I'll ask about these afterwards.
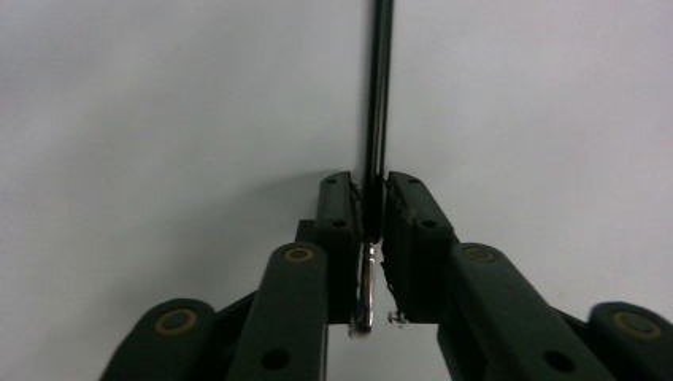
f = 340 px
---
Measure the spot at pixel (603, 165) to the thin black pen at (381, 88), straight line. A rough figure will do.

78 millimeters

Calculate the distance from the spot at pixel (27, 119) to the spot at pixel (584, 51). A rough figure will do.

167 millimeters

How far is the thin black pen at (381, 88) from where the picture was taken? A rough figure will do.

102 millimeters

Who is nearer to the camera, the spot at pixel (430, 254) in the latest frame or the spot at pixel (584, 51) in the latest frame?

the spot at pixel (430, 254) in the latest frame

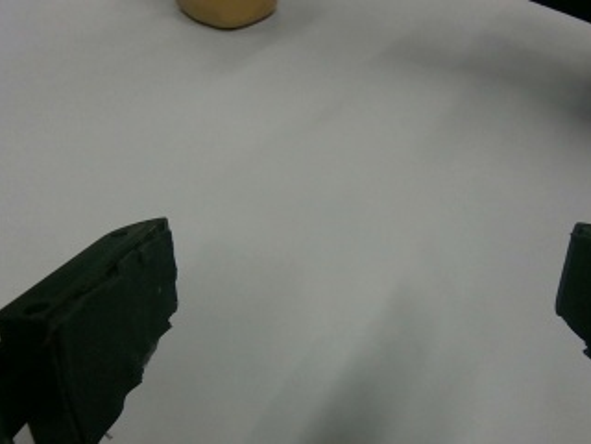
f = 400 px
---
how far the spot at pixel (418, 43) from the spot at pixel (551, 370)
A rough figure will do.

275 millimeters

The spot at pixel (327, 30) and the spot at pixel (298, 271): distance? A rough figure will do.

235 millimeters

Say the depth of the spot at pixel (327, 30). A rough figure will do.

326 millimeters

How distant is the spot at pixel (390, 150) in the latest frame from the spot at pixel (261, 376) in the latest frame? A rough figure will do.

150 millimeters

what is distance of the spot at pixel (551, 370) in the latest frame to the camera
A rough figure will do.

157 millimeters

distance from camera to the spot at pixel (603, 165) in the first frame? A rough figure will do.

111 millimeters

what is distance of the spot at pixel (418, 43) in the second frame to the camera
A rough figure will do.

331 millimeters

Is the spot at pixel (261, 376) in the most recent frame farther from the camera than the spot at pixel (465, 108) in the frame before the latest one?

yes

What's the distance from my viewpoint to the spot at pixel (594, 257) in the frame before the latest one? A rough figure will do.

117 millimeters

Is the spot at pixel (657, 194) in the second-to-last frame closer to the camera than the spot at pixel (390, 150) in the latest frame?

yes

